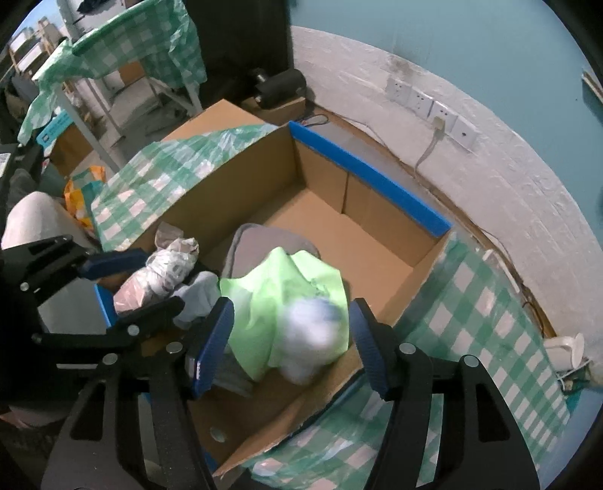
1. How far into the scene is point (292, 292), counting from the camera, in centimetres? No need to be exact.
That's 22 cm.
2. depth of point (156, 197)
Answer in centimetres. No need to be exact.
Depth: 38 cm.
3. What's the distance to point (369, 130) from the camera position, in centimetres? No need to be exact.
Its depth is about 81 cm.
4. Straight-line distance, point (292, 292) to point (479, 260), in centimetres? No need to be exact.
roughly 27 cm
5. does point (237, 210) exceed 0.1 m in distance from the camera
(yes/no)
yes
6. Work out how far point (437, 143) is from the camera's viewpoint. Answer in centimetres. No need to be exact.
59 cm, roughly.
